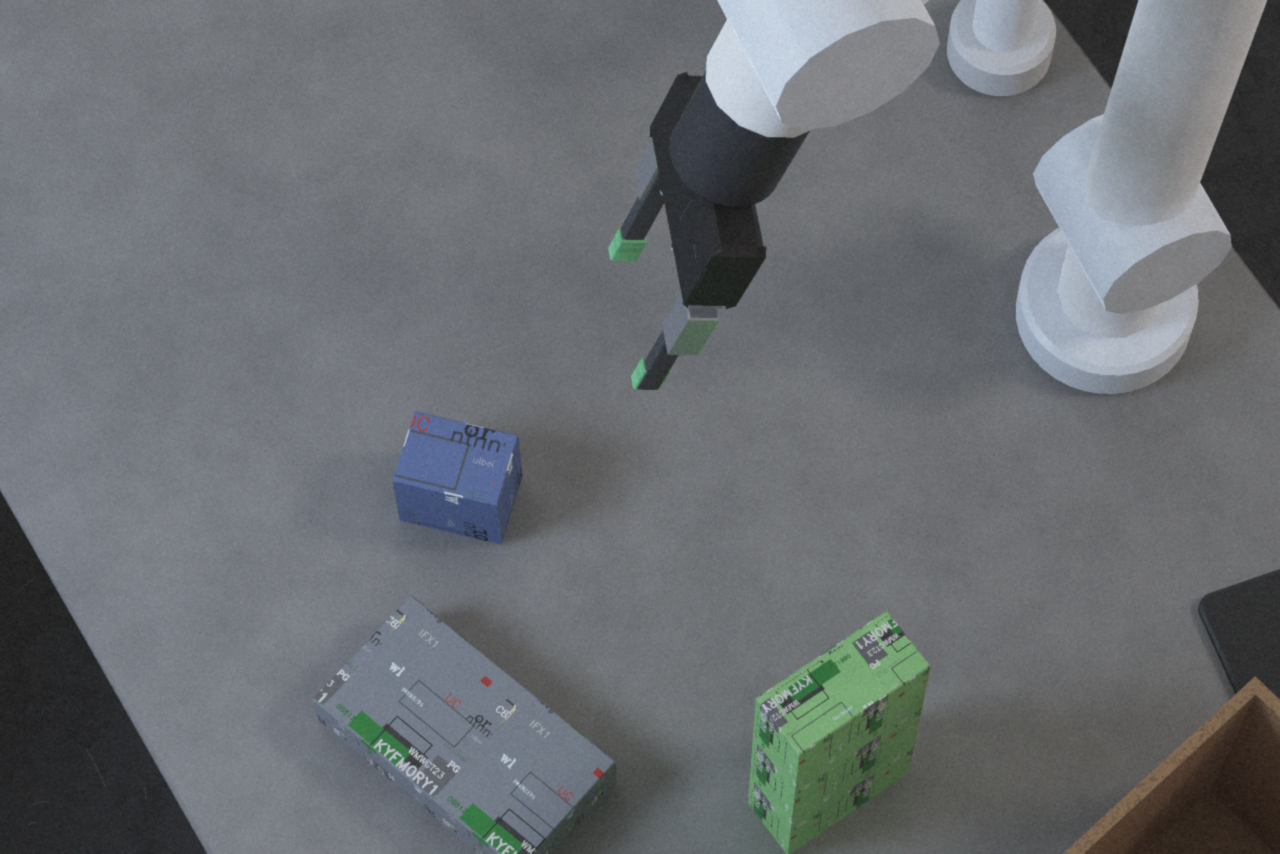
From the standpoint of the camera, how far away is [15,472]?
2.078 metres

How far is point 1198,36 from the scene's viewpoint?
1.756m

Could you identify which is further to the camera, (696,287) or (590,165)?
(590,165)

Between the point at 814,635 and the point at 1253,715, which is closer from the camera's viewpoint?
the point at 1253,715

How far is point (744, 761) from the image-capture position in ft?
6.552

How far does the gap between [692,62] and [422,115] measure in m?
0.180

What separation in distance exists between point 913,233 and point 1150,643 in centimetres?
31.0

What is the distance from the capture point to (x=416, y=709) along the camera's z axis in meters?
1.972

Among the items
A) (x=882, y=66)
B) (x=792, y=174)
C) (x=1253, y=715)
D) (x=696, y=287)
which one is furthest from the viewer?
(x=792, y=174)

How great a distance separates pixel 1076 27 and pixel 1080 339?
3.136 ft

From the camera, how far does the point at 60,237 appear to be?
2.146m

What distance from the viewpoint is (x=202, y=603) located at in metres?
2.041

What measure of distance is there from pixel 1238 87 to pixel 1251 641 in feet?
3.392

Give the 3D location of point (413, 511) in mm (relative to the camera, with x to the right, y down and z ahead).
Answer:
(-138, 51, 2042)

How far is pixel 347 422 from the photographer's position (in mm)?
2091

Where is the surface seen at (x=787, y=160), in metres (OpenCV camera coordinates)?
(0.073, -0.132, 1.661)

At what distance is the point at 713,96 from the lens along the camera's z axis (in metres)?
1.628
